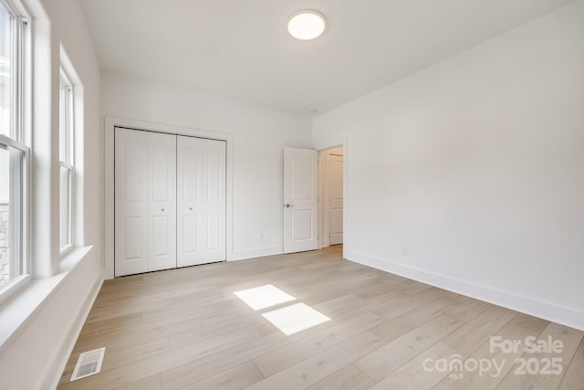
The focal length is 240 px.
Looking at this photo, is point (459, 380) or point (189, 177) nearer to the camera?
point (459, 380)

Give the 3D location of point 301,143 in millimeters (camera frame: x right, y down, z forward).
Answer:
(190, -1013, 4855)

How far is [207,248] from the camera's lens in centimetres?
388

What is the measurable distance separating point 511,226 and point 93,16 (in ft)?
14.4

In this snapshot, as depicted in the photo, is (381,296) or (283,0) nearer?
(283,0)

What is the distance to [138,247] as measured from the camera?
3.36 metres

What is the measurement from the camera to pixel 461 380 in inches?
57.2

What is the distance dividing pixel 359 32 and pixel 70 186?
10.0 ft

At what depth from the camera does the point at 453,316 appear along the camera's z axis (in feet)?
7.24

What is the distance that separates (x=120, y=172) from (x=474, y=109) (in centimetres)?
431

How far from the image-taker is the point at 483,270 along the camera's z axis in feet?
8.39

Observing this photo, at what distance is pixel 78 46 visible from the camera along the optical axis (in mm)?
2084

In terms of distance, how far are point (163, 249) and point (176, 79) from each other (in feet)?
7.91

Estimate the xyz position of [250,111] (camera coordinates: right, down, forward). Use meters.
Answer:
(-0.72, -1.44, 4.25)

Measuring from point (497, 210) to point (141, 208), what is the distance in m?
4.24

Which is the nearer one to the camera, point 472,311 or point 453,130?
point 472,311

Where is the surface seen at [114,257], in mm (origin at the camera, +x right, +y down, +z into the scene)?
(-2322, 812, 3205)

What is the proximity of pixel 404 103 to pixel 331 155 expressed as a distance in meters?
2.37

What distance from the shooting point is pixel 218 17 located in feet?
7.35

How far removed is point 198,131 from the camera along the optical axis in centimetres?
377

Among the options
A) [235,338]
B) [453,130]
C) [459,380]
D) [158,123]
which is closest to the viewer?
[459,380]

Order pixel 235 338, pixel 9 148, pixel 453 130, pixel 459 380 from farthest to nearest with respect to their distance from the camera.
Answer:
pixel 453 130 → pixel 235 338 → pixel 459 380 → pixel 9 148

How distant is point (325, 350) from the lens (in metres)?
1.72
